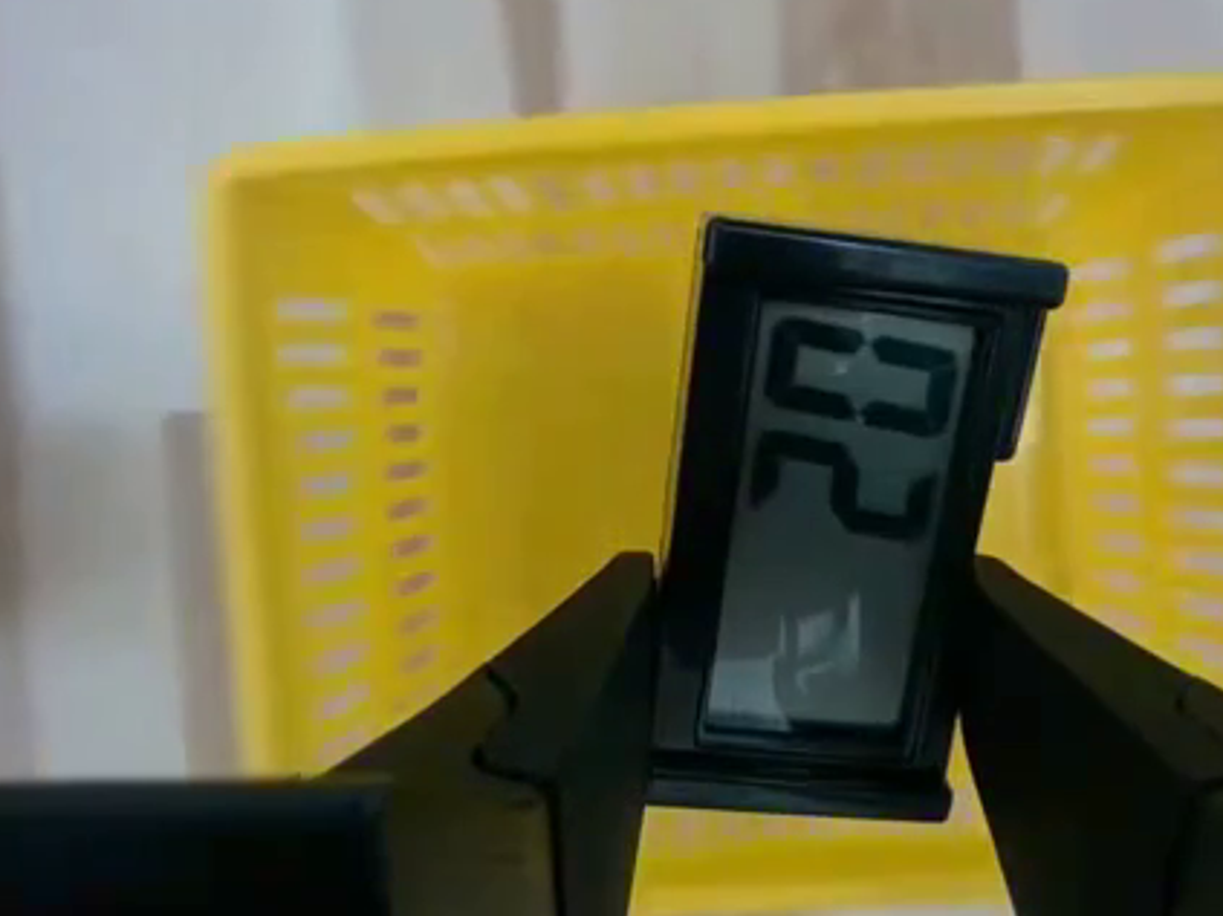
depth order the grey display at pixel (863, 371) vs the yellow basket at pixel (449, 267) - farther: The yellow basket
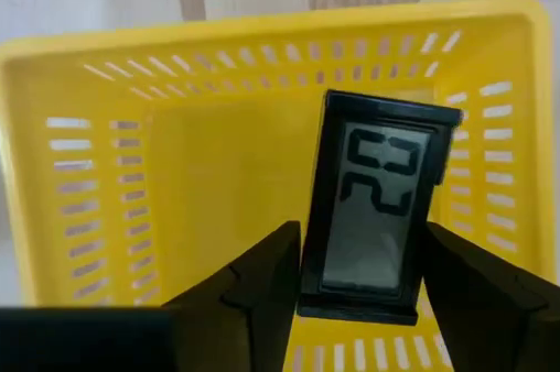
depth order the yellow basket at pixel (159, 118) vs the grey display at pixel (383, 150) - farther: The yellow basket
